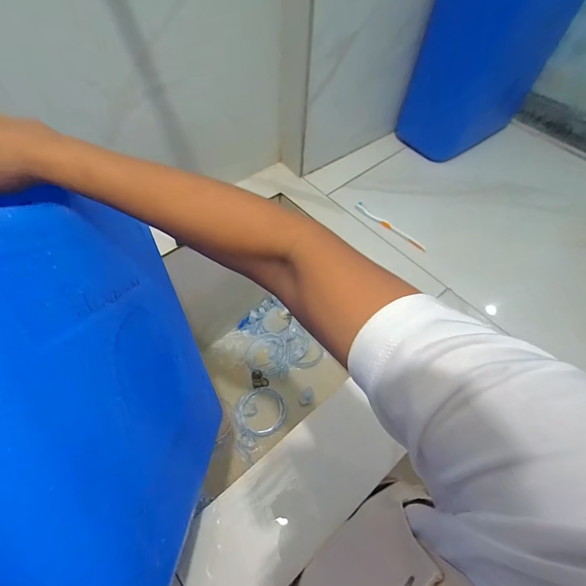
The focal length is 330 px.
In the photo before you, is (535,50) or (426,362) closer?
(426,362)

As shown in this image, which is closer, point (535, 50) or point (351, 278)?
point (351, 278)

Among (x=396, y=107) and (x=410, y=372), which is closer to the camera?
(x=410, y=372)

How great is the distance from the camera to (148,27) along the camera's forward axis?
18.49 inches

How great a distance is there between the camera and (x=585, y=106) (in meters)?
0.812

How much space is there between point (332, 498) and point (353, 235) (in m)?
0.499

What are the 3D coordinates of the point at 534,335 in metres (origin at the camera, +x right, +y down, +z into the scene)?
(0.664, 0.116, 0.924)

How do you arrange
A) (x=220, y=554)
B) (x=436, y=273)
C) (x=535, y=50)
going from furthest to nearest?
(x=436, y=273) > (x=535, y=50) > (x=220, y=554)

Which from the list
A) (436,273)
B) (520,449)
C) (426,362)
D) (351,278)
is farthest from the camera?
(436,273)

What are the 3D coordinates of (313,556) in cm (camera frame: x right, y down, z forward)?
(2.4, 31.2, 39.1)

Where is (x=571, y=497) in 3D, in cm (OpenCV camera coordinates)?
(9.6, 7.1, 11.6)

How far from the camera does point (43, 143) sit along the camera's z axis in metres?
0.262

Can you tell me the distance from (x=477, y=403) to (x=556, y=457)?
0.101 feet

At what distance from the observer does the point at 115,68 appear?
48.4 cm

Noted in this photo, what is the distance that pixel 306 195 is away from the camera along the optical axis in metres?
0.746

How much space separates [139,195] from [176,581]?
43.9cm

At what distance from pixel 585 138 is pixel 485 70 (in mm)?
316

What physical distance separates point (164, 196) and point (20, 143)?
0.413 feet

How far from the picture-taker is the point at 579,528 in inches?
4.41

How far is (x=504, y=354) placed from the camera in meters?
0.157

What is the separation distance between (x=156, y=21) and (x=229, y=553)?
0.720 m

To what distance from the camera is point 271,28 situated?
2.077 ft

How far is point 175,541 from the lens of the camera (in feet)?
1.033
